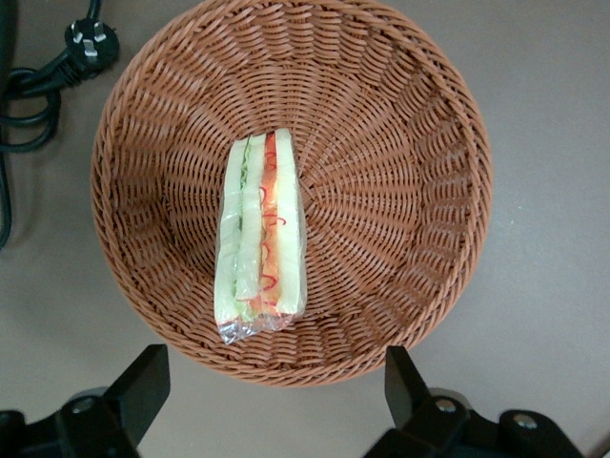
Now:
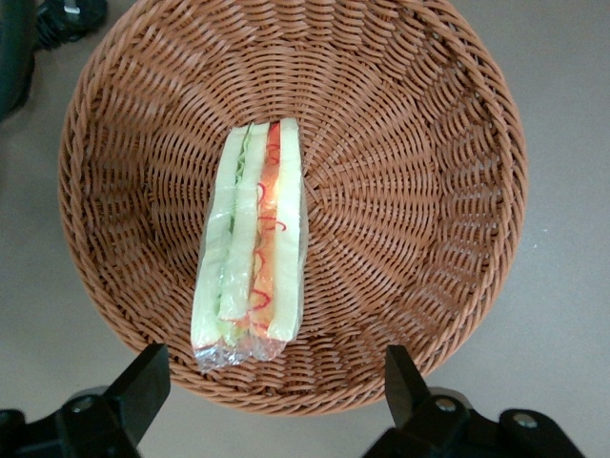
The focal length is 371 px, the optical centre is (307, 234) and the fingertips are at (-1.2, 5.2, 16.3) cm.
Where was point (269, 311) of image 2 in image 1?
[276, 290]
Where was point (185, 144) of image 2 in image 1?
[194, 158]
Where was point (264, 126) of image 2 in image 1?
[261, 137]
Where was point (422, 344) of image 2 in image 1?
[414, 315]
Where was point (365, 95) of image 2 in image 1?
[347, 102]
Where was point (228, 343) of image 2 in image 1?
[245, 320]
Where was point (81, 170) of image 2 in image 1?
[110, 188]
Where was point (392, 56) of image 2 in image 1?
[367, 67]
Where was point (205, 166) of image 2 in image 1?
[213, 176]
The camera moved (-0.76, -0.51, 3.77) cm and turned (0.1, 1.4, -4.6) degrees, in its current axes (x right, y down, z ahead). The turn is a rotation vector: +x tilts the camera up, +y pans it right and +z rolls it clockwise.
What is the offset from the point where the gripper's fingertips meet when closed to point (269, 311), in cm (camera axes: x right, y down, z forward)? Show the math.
Match in image 1: (276, 290)
Lens distortion: small
Corrected for the turn = (276, 290) rotated by (-0.1, -1.4, 4.6) degrees = (262, 288)
Parallax in y = 288 - 311 = -23 px
Pixels from centre = 288 - 234 = 54 px
Depth = (focal length * move down - pixels from centre * move ahead) / parallax = (371 * (-0.51) - 54 * 3.77) / (-23) = (-189.21 - 203.58) / (-23) = -392.79 / (-23) = 17.1 cm
Right of the camera = (x - centre x) * depth / focal length = (269 - 307) * 17.1 / 371 = -1.8 cm
Down from the camera = (y - centre y) * depth / focal length = (311 - 234) * 17.1 / 371 = 3.5 cm
From the fingertips = (right, down, depth) - fingertips = (-1.8, 3.5, 17.1) - (-1.2, 5.2, 16.3) = (-0.6, -1.7, 0.8) cm
Between the fingers? maybe
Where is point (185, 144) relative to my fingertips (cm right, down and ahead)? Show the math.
Match in image 1: (194, 158)
Lens distortion: small
Corrected for the turn = (194, 158) rotated by (-0.1, -1.4, 4.6) degrees = (191, 149)
Parallax in x = 191 - 185 = 6 px, too small to triangulate
Depth ~ 26.4 cm
Right of the camera = (x - centre x) * depth / focal length = (185 - 307) * 26.4 / 371 = -8.7 cm
Down from the camera = (y - centre y) * depth / focal length = (144 - 234) * 26.4 / 371 = -6.4 cm
From the fingertips = (right, down, depth) - fingertips = (-8.7, -6.4, 26.4) - (-1.2, 5.2, 16.3) = (-7.5, -11.6, 10.1) cm
Between the fingers? no
